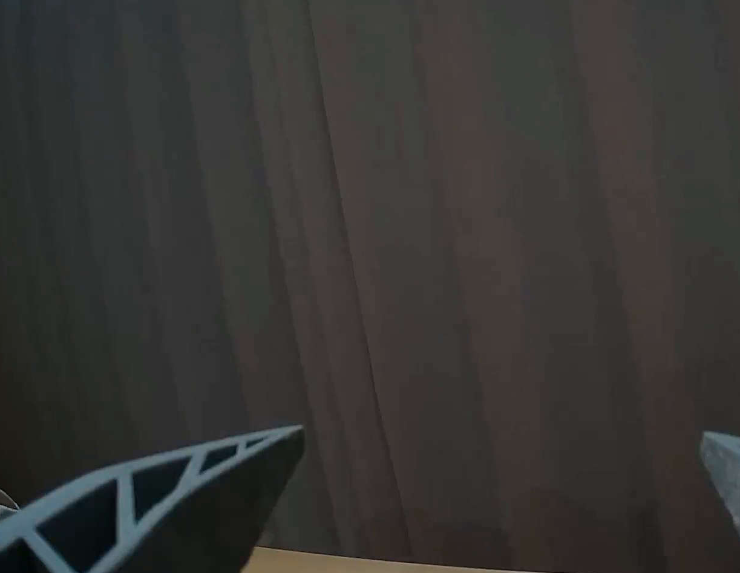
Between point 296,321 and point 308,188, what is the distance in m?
0.258

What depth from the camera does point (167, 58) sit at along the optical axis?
1.303 metres

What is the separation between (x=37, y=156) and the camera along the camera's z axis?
1647 mm

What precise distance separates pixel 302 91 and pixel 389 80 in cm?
18.7

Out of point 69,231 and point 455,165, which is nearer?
point 455,165

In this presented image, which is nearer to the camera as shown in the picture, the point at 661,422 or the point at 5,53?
the point at 661,422

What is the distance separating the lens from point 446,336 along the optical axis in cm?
101.6

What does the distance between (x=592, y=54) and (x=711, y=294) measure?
39.5 centimetres

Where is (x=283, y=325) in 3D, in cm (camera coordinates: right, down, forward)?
(-17.4, 7.8, 121.3)

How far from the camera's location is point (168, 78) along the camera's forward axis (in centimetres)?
130.7

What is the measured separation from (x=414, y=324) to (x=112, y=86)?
3.093ft

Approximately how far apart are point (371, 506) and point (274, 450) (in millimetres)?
1126

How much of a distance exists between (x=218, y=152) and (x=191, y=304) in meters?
0.336

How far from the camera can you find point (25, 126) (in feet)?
5.484

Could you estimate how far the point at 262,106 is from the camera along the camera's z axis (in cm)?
116.5

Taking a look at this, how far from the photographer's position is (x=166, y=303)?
1381 mm

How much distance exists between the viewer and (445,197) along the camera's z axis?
0.980m

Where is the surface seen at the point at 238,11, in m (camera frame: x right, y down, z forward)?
(-0.270, -0.541, 1.175)

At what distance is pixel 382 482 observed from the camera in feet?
3.733

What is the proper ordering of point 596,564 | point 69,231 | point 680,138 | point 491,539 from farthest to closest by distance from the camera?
point 69,231
point 491,539
point 596,564
point 680,138

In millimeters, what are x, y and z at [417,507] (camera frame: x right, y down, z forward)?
(80, 416, 1102)

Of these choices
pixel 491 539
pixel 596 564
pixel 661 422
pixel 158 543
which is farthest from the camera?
pixel 491 539

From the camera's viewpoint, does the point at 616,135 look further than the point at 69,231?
No
